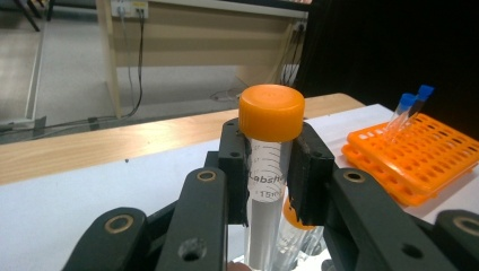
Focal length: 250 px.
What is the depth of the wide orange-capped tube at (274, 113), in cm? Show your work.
Physical size ≈ 2.3 cm
Edges: (240, 111), (303, 115)
Size in the image = √((303 − 240)² + (115 − 111)²) = 63 px
Depth = focal length × physical size / size in the image = 250 × 2.3 / 63 = 9.1 cm
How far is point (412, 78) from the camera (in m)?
1.063
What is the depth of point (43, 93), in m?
1.631
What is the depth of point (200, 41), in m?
1.524
